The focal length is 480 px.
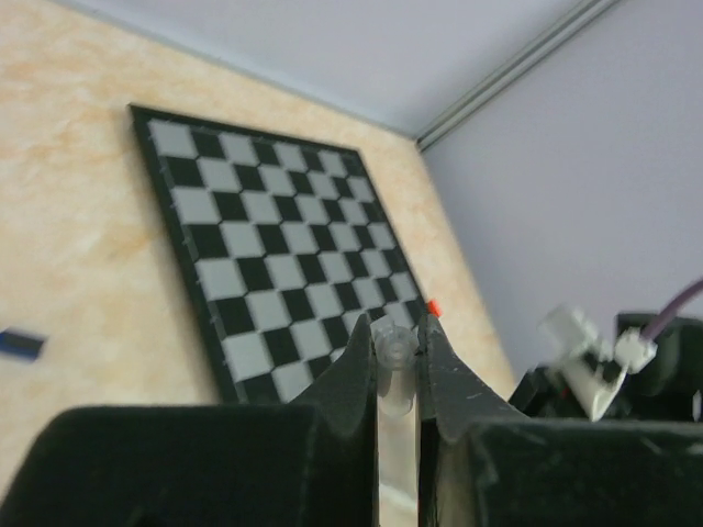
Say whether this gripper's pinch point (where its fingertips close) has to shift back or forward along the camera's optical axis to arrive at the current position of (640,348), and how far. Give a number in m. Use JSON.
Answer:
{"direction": "forward", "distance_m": 0.150}

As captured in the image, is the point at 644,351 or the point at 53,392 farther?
the point at 53,392

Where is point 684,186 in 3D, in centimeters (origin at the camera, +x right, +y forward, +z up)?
(47.5, 62.5, 11.1)

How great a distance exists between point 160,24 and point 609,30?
2.105ft

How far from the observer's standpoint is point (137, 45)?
20.40 inches

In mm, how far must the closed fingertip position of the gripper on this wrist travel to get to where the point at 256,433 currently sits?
117

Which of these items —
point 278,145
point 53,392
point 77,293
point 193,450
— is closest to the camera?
point 193,450

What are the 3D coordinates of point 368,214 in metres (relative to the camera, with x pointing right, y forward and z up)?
(0.024, 0.623, 0.064)

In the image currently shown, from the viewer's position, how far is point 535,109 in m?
0.782

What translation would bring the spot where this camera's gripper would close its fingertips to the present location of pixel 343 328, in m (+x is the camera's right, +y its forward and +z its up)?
(-0.024, 0.345, -0.048)

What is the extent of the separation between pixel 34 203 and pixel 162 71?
222mm

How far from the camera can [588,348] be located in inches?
11.60

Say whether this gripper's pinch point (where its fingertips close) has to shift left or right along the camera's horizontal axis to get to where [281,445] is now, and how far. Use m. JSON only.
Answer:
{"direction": "left", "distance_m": 0.021}

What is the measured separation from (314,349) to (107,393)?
17.5 centimetres

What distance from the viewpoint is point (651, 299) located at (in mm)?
651

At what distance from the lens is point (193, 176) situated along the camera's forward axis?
0.458m

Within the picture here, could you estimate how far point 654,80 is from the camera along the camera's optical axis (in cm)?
65.6

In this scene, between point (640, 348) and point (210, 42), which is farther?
point (210, 42)

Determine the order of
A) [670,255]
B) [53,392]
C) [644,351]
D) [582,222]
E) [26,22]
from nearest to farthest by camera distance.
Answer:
1. [644,351]
2. [53,392]
3. [26,22]
4. [670,255]
5. [582,222]

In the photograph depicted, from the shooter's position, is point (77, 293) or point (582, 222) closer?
point (77, 293)

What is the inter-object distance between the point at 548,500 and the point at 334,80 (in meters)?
0.734

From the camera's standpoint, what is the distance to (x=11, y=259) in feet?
1.133

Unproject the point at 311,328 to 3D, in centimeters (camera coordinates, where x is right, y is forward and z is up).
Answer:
(-3.7, 46.6, -6.3)

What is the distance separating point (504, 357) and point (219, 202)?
51.2cm

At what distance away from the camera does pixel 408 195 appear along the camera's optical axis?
763mm

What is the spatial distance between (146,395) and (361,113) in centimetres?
56.7

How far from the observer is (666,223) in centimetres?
64.1
